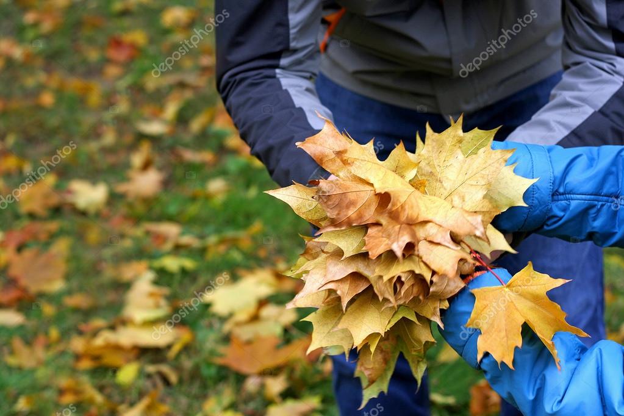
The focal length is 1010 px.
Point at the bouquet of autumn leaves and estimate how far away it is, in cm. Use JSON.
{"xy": [402, 246], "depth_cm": 119.4}
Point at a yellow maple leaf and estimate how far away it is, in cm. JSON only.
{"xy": [517, 312], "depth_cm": 122.3}
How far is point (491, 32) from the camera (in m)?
1.492
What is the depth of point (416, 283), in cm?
122.2
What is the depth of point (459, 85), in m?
1.549
